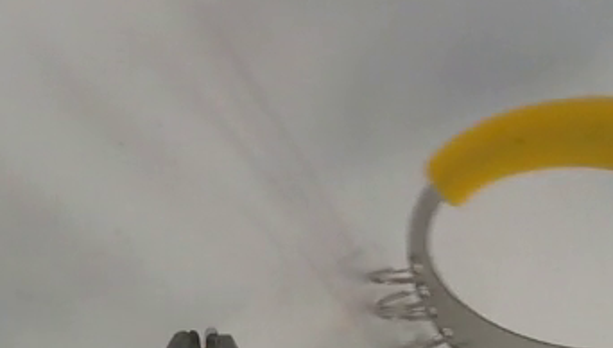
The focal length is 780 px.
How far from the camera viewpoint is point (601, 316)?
0.32 m

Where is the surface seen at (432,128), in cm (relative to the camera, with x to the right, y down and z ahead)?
(5.1, -1.8, 33.5)

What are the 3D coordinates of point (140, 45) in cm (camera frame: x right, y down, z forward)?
(-6.5, -4.9, 29.9)

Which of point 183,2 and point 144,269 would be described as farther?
point 183,2

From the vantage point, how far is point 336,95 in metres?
0.32

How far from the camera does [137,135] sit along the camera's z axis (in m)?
0.28

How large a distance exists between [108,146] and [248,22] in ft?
0.28

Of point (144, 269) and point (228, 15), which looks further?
point (228, 15)

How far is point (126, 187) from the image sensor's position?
0.889 ft

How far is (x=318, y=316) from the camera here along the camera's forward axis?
0.28 meters

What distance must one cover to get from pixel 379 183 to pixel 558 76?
0.12 metres

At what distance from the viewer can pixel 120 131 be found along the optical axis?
0.28 m

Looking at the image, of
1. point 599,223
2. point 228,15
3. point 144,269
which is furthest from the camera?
point 599,223

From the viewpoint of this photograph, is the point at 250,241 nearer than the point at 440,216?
Yes

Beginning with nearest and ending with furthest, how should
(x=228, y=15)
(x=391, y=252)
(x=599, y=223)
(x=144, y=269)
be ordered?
(x=144, y=269) < (x=391, y=252) < (x=228, y=15) < (x=599, y=223)

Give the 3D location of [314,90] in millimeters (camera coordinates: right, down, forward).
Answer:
(2, -33, 321)

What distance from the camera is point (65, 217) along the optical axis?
0.845 feet

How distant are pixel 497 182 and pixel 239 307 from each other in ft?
0.42

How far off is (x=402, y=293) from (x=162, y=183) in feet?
0.32

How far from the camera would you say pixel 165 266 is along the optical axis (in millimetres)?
263

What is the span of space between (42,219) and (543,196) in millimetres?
208

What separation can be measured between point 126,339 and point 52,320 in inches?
0.98

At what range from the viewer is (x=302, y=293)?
0.912 ft
